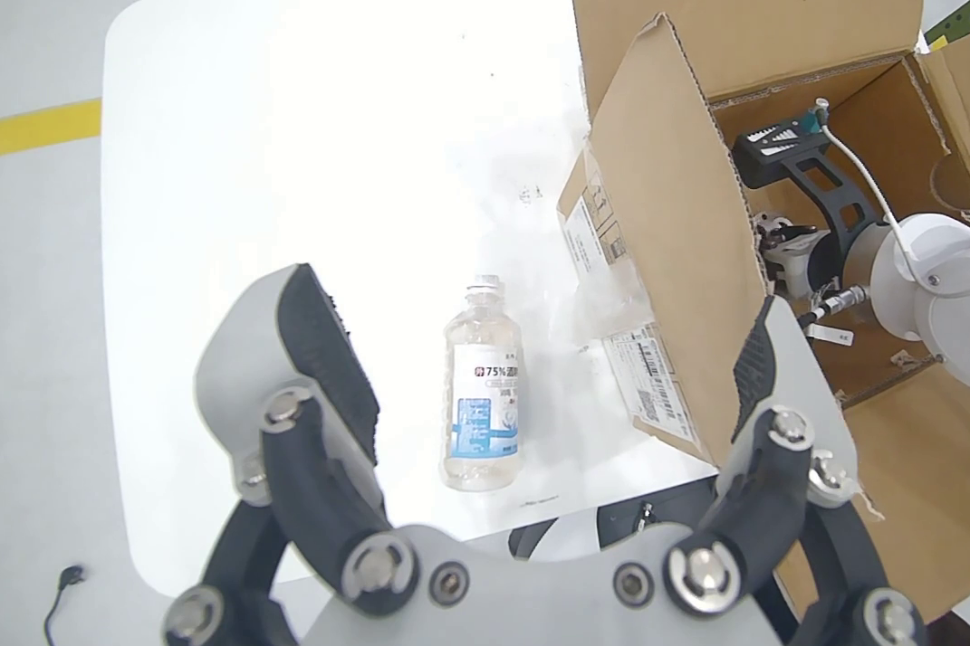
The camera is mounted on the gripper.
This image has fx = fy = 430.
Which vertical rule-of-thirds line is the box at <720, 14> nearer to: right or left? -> right
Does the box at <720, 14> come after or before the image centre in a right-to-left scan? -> before
